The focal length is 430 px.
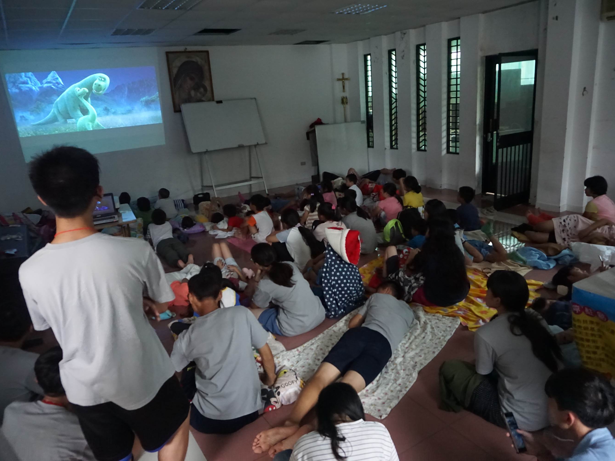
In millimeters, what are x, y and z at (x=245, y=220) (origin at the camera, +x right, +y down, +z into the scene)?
(-787, -129, 5351)

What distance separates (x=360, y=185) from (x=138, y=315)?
592cm

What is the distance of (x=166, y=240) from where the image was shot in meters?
4.51

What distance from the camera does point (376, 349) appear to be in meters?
2.34

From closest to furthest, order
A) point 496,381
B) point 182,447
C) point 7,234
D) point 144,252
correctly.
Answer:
point 144,252
point 182,447
point 496,381
point 7,234

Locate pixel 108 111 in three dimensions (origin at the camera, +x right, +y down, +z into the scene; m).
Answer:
(-3.12, -1.87, 6.66)

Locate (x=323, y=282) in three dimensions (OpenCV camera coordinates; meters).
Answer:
(0.12, 0.39, 3.20)

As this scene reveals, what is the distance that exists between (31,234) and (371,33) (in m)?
5.92

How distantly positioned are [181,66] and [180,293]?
4952 millimetres

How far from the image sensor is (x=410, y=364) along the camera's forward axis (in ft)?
8.51

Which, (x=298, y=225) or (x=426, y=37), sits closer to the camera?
(x=298, y=225)

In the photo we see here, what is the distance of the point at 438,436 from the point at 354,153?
267 inches

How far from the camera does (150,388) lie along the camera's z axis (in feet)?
4.34

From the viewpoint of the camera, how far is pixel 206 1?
4191 mm

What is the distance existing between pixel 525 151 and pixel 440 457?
16.2 ft

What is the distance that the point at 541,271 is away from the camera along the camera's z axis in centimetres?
368

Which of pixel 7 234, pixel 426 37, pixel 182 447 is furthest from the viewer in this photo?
pixel 426 37

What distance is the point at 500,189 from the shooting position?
5.86 metres

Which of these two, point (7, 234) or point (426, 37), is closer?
point (7, 234)

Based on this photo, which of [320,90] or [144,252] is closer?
[144,252]

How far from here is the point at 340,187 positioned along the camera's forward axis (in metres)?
6.28

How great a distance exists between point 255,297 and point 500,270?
2.17m

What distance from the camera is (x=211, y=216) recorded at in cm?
621
